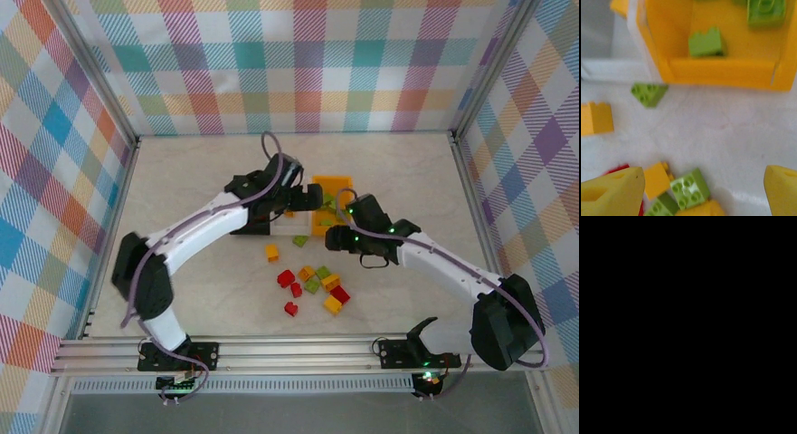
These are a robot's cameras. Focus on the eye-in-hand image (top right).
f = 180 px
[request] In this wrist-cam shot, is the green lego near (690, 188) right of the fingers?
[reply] nope
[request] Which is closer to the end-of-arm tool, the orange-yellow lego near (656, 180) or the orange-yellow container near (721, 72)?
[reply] the orange-yellow container
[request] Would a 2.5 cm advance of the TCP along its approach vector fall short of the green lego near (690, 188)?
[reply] yep
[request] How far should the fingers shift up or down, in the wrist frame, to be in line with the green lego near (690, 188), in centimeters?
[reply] down 9 cm
